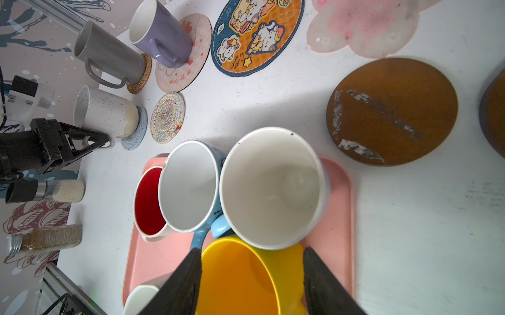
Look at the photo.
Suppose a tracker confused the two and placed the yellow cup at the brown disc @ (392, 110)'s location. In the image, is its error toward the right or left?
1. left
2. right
2
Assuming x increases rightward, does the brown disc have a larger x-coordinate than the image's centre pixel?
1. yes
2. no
1
